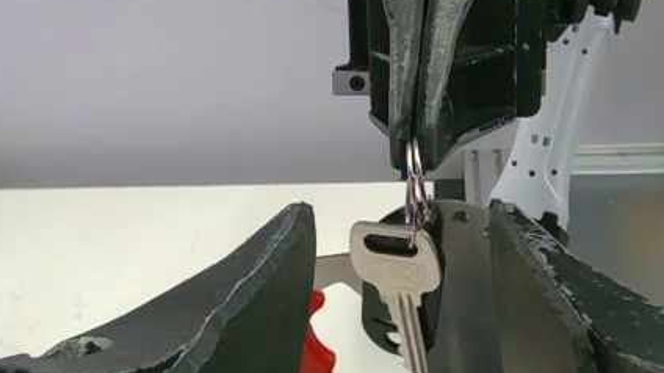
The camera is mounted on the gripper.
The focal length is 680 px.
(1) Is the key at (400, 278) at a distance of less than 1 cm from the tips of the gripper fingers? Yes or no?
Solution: No.
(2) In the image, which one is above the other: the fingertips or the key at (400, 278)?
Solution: The fingertips.
